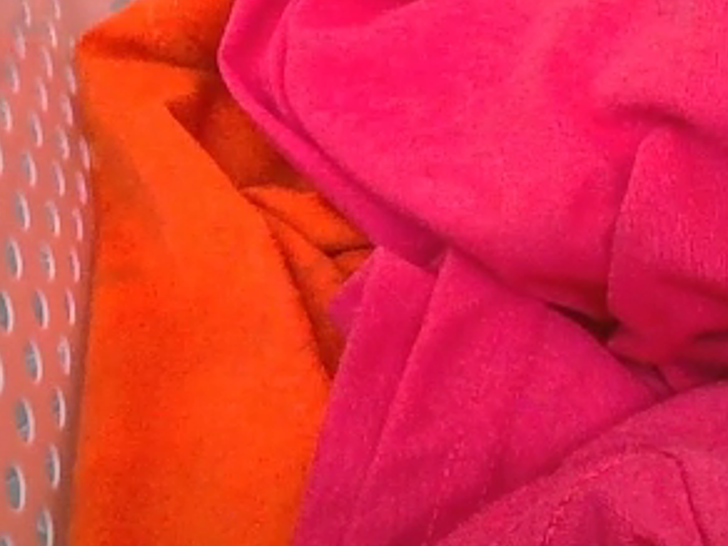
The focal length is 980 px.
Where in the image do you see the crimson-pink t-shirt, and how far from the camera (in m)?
[639,302], 0.162 m

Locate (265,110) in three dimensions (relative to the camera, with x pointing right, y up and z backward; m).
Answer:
(-0.024, 0.039, -0.235)

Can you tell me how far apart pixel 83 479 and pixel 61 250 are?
59 mm

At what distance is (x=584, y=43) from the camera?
182 mm

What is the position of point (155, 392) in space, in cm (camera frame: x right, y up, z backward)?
(-4.2, -2.4, -19.9)

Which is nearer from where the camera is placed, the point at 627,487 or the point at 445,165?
the point at 627,487

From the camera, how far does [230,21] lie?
246 mm

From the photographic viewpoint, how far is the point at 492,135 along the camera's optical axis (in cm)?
18.6

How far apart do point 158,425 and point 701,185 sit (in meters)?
0.11

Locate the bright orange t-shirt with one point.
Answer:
[175,477]

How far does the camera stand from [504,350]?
17.5cm

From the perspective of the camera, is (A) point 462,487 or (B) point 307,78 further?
(B) point 307,78

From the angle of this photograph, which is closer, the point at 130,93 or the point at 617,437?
the point at 617,437

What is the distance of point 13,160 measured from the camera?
8.17 inches

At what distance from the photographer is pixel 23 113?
0.22 metres

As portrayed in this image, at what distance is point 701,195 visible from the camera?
0.507 ft

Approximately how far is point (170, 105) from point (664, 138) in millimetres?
133

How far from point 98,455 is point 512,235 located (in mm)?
92

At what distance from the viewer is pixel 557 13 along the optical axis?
19.2 cm
